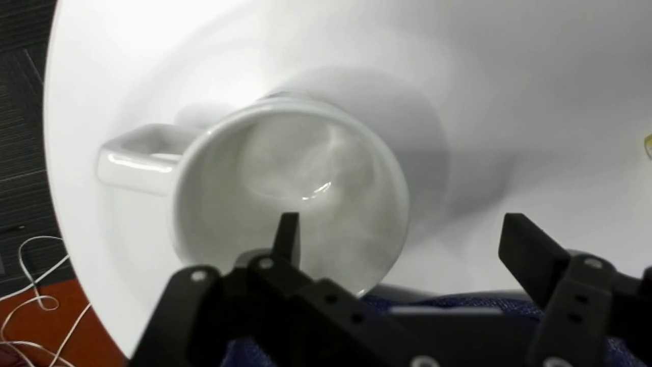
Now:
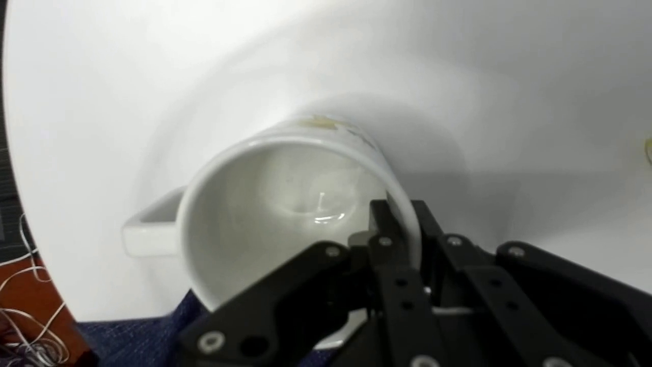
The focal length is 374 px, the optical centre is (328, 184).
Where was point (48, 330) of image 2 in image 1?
[59, 357]
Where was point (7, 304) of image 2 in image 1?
[14, 336]
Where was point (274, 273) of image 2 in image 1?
on the gripper
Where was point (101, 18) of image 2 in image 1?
[139, 77]
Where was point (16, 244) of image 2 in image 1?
[17, 276]
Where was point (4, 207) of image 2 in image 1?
[3, 240]
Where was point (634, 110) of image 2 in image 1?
[632, 111]
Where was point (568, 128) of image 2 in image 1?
[574, 133]
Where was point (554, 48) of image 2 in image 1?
[559, 64]
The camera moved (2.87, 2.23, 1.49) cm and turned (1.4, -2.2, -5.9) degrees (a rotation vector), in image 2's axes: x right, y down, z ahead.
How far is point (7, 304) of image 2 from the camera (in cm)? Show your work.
Match in image 1: (14, 336)
Lens distortion: small
Without the rotation = (14, 336) rotated by (-1.4, 2.2, 5.9) degrees = (21, 310)
Parallax in x = 21 − 7 = 14 px
Pixels from centre = 21 − 328 = -307 px
Depth = (focal length × move right − pixels from centre × move ahead) / parallax = (374 × 2.87 − (-307) × 1.49) / 14 = (1073.38 − (-457.43)) / 14 = 1530.81 / 14 = 109.3 cm
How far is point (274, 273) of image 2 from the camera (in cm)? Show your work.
Match in image 1: it moves with the camera, so can't triangulate
Depth ≈ 10.8 cm
